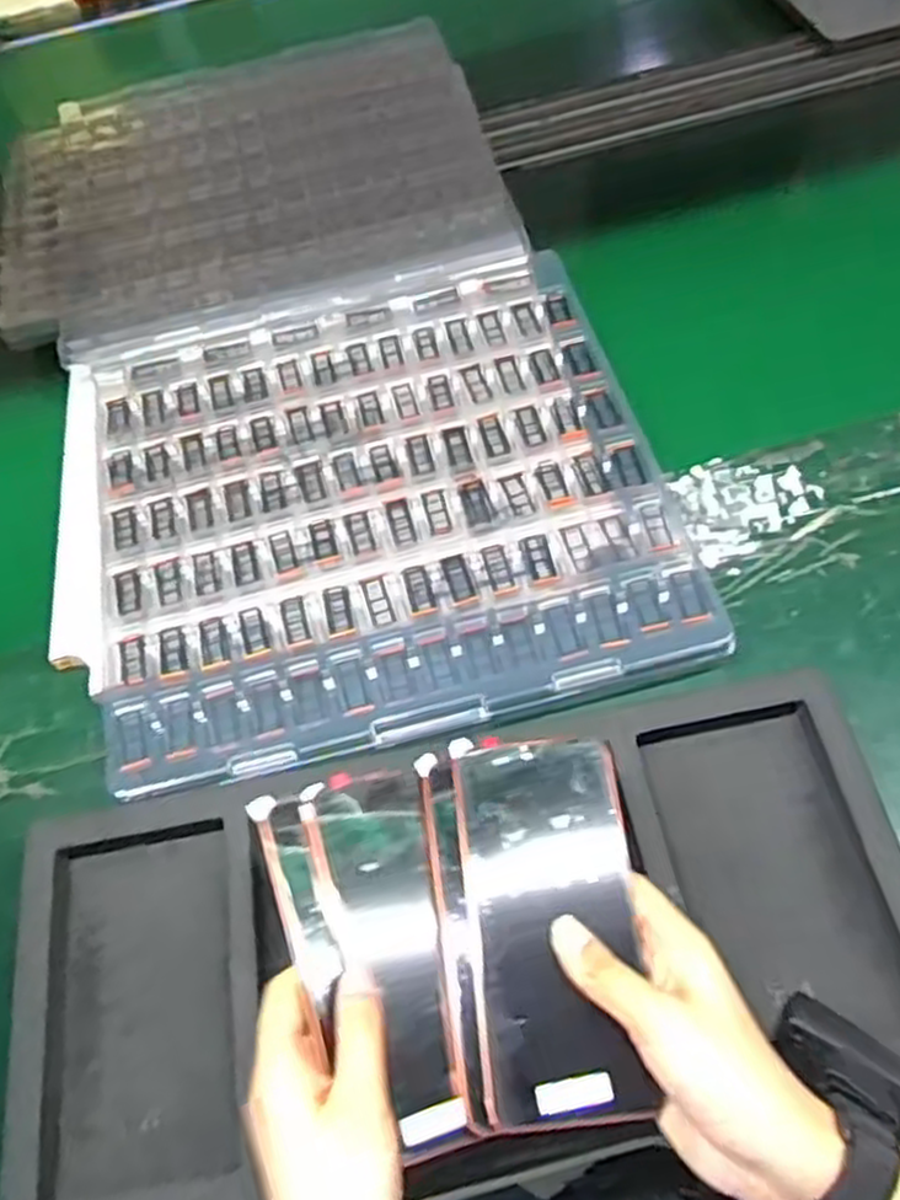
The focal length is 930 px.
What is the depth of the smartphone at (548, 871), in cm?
43.6
